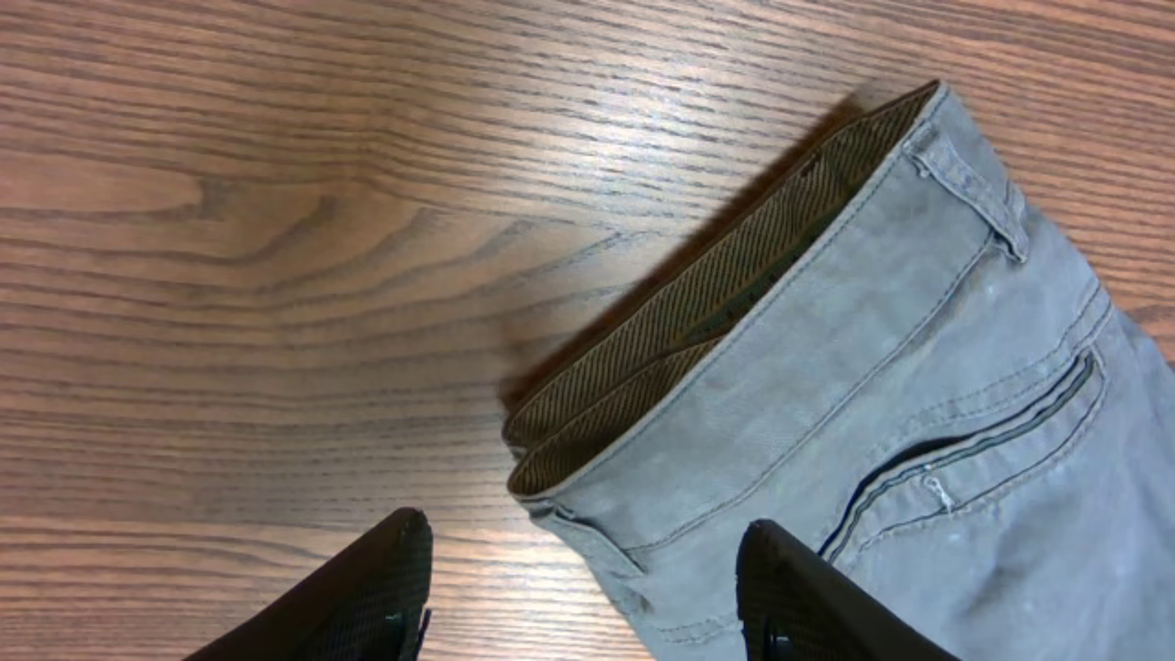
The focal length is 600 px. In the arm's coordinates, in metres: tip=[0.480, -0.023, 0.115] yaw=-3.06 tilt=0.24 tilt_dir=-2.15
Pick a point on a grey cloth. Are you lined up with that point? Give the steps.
Grey cloth: pixel (884, 384)
Spot straight below the gripper: (535, 337)
Error right in the image ≈ 0.121 m
Error up in the image ≈ -0.015 m
Image right, in the arm's axes = (cos(yaw), sin(yaw)) = (cos(-3.06), sin(-3.06)) = (-0.997, -0.082)
Image up, in the arm's axes = (-sin(yaw), cos(yaw)) = (0.082, -0.997)
Move = error right · image right + error up · image up = 0.121 · (-0.997, -0.082) + (-0.015) · (0.082, -0.997) = (-0.122, 0.005) m
Target = tip + move = (0.480, -0.023) + (-0.122, 0.005) = (0.358, -0.018) m
Length of the move = √((-0.122)² + 0.005²) = 0.122 m
Lined up (within 0.02 m)? 0.122 ≥ 0.02, so no
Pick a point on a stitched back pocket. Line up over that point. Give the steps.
Stitched back pocket: pixel (951, 470)
Spot straight below the gripper: (535, 337)
Error right in the image ≈ 0.163 m
Error up in the image ≈ -0.056 m
Image right, in the arm's axes = (cos(yaw), sin(yaw)) = (cos(-3.06), sin(-3.06)) = (-0.997, -0.082)
Image up, in the arm's axes = (-sin(yaw), cos(yaw)) = (0.082, -0.997)
Move = error right · image right + error up · image up = 0.163 · (-0.997, -0.082) + (-0.056) · (0.082, -0.997) = (-0.167, 0.042) m
Target = tip + move = (0.480, -0.023) + (-0.167, 0.042) = (0.313, 0.019) m
Length of the move = √((-0.167)² + 0.042²) = 0.172 m
Lined up before moving (within 0.02 m)? 0.172 ≥ 0.02, so no
